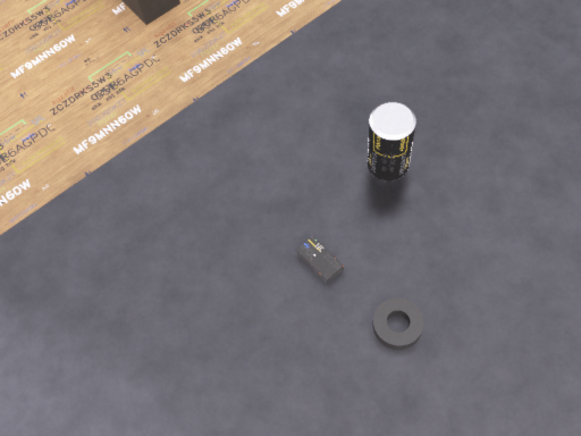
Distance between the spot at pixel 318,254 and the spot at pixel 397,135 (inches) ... 8.1
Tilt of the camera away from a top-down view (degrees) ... 28
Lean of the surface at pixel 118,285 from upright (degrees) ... 90
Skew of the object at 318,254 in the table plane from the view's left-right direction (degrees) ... 48
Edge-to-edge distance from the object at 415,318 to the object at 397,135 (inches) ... 7.8
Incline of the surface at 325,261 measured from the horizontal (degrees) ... 0
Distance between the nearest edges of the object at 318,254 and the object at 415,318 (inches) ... 3.1
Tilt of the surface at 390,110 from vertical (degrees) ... 90
